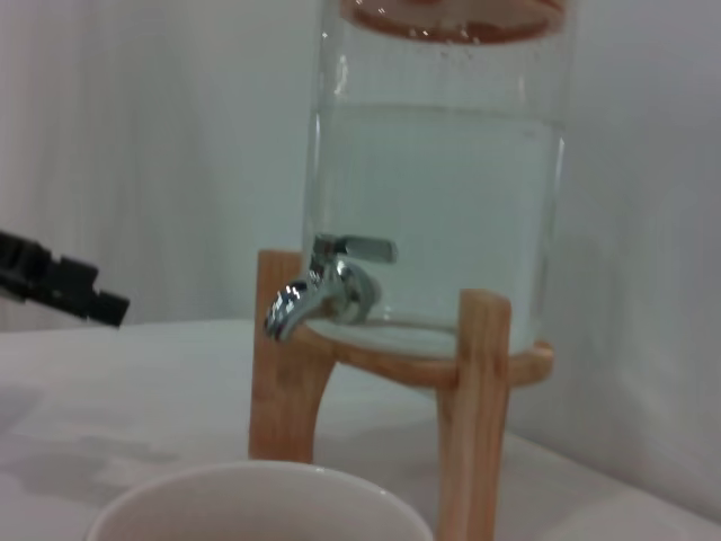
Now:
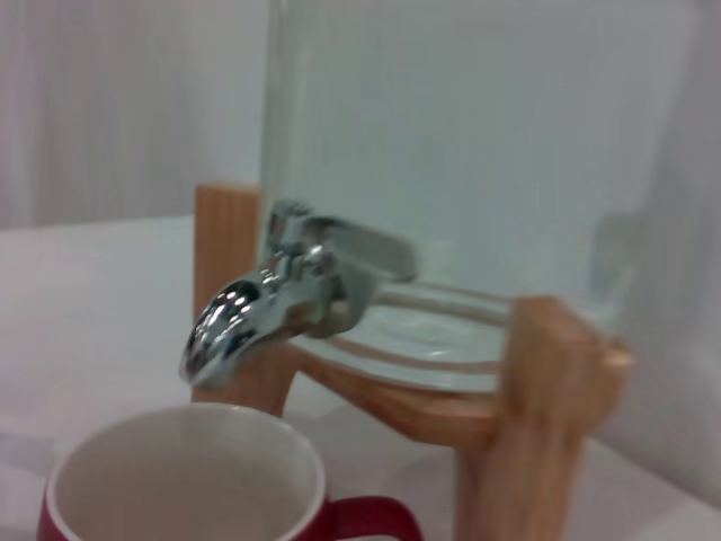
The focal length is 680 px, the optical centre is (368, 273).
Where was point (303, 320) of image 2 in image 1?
[333, 308]
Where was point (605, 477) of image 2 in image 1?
[566, 476]
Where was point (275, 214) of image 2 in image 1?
[317, 239]
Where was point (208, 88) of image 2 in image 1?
[248, 219]
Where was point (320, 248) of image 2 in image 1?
[343, 265]
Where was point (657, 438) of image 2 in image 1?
[605, 445]
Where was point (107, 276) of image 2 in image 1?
[169, 361]
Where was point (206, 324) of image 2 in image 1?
[274, 308]
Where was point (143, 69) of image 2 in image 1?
[194, 210]
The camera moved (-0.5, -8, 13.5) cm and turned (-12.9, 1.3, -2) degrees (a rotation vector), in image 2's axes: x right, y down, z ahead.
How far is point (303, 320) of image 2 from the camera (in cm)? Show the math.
In image 1: (333, 308)
Lens distortion: small
Corrected for the turn = (333, 308) rotated by (12.9, -1.3, 2) degrees = (318, 152)
Disparity in y = 152 - 320 = -168 px
Pixels from centre = 152 - 273 = -121 px
Depth = (focal length · move down - pixels from centre · move ahead) / disparity = (680 · (-8) - (-121) · 13.5) / (-168) = (-5440 - (-1633.5)) / (-168) = -3806.5 / (-168) = 22.7 cm
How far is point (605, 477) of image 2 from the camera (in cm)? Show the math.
In image 1: (566, 476)
Lens distortion: small
Corrected for the turn = (566, 476) rotated by (12.9, -1.3, 2) degrees = (537, 323)
Disparity in y = 323 - 477 = -154 px
Pixels from centre = 323 - 273 = 50 px
Depth = (focal length · move down - pixels from centre · move ahead) / disparity = (680 · (-8) - 50 · 13.5) / (-154) = (-5440 - 675) / (-154) = -6115 / (-154) = 39.7 cm
